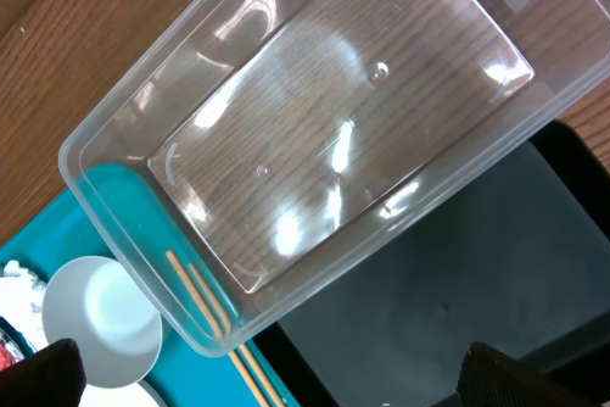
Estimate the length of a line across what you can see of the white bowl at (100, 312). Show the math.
Physical size ≈ 12.1 cm
Edges: (58, 271), (143, 376)
Apparent size = √((143 - 58)² + (376 - 271)²) = 135 px
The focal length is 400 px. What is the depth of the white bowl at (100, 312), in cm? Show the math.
Distance from the camera = focal length × physical size / apparent size = 400 × 12.1 / 135 = 35.9 cm
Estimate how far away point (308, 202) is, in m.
0.335
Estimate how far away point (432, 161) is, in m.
0.307
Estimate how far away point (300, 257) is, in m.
0.342
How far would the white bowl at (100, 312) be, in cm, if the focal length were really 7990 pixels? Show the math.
Distance from the camera = focal length × physical size / apparent size = 7990 × 12.1 / 135 = 716.1 cm
